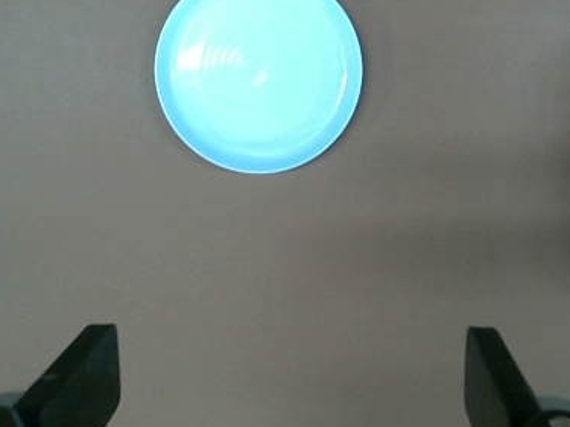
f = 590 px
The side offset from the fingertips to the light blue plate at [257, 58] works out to 5.5 cm to the left.
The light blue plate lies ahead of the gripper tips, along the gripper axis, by 38.4 cm.
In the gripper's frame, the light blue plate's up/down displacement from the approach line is 10.1 cm up.
